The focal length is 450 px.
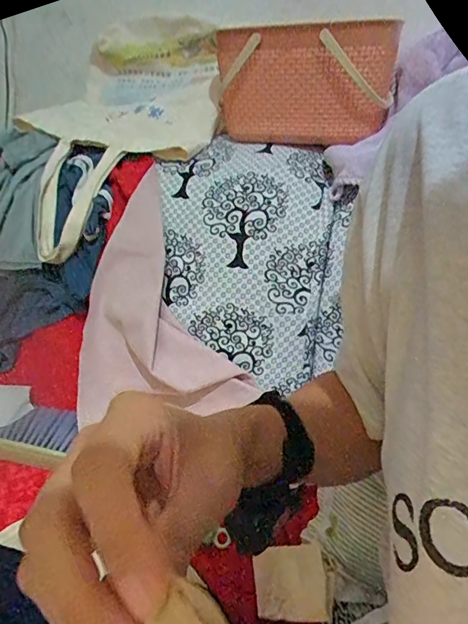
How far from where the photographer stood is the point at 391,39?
63.1 centimetres

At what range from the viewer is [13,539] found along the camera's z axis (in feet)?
1.533

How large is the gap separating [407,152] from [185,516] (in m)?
0.223

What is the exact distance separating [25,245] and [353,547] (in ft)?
2.134

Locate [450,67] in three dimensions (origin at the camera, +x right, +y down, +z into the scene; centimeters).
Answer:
(33.1, -37.3, 69.3)

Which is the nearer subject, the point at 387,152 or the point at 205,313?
the point at 387,152

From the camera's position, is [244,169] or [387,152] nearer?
[387,152]

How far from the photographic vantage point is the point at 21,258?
29.80 inches

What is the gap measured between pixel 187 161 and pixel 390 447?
22.63 inches

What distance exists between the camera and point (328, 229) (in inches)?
25.48

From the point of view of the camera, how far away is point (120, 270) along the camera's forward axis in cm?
67.8

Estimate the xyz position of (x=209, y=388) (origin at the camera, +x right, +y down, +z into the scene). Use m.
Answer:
(-0.033, 0.104, 0.615)

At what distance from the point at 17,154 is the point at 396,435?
0.728 metres

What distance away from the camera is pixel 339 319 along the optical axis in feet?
2.083

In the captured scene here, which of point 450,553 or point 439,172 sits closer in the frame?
point 450,553

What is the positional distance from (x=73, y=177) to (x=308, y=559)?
0.642 m

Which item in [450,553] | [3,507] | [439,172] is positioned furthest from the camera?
[3,507]

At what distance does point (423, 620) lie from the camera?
0.212 metres

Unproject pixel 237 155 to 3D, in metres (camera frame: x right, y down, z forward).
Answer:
(0.005, -0.245, 0.712)

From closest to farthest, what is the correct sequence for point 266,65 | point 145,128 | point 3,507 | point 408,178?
point 408,178, point 3,507, point 266,65, point 145,128

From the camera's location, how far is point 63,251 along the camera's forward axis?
2.265ft

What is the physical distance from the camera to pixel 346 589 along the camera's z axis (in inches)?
19.45

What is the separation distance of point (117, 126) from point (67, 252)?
0.793ft
